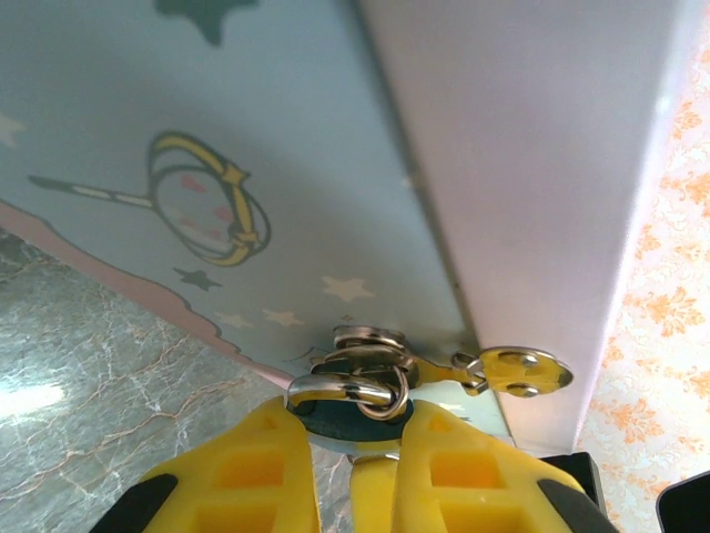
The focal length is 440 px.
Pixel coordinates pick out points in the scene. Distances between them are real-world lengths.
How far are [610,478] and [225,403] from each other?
1.878 feet

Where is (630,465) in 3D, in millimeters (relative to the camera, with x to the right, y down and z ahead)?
(346, 244, 531)

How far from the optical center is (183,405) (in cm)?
15.0

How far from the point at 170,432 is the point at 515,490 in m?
0.125

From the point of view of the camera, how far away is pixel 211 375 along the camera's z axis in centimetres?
15.7

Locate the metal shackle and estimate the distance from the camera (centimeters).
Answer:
(338, 389), 7.3 centimeters

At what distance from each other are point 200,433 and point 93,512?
39 mm

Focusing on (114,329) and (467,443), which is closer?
(467,443)

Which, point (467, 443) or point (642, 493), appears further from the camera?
point (642, 493)

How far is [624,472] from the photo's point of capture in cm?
53.5

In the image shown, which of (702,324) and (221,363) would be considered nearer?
(221,363)

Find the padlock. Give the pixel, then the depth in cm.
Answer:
(355, 420), 8.2 cm

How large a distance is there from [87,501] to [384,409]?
10.9 cm

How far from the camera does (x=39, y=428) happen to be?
0.370 feet

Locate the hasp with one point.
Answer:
(521, 370)

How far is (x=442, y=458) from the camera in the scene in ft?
0.232

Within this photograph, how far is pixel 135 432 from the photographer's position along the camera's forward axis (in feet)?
0.451

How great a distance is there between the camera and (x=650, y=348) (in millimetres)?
517

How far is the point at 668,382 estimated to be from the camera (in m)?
0.508

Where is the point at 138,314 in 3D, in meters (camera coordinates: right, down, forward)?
(-0.062, 0.014, 0.127)
